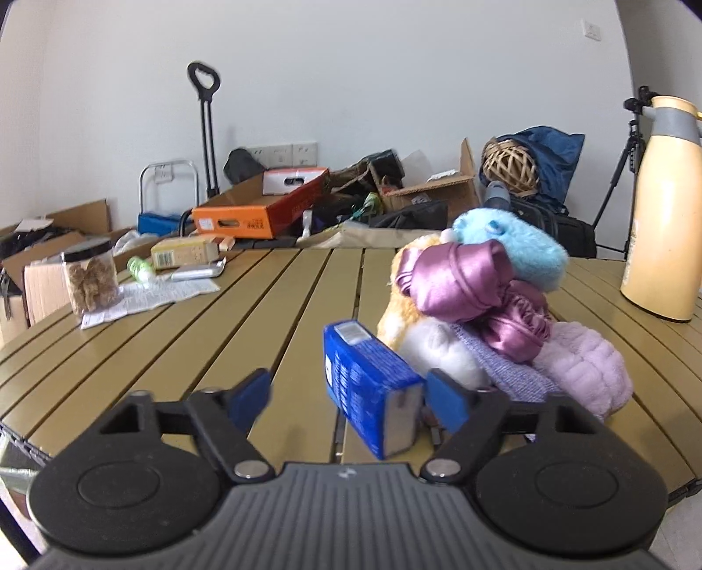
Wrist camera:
Q: How far away does the small blue carton at (372, 386) sit from the point where this was shot?
A: 154 mm
Q: How far away does the jar at (90, 279) sit from the point where this was shot?
A: 349 mm
Q: Find the distance between the surface at (500, 142) and the camera.
A: 921 mm
Q: how far away is the surface at (216, 109) from the camera in this shot
A: 1027 mm
Q: From the camera, how far is the slatted table at (220, 316)?
A: 350 mm
Q: Compute the depth of the surface at (417, 221) in camera coordinates.
A: 636 mm
Q: The surface at (525, 478) and the surface at (343, 369): which is further from the camera?
A: The surface at (343, 369)
Q: What's the distance to the surface at (201, 43) from the camera position?
A: 920 mm
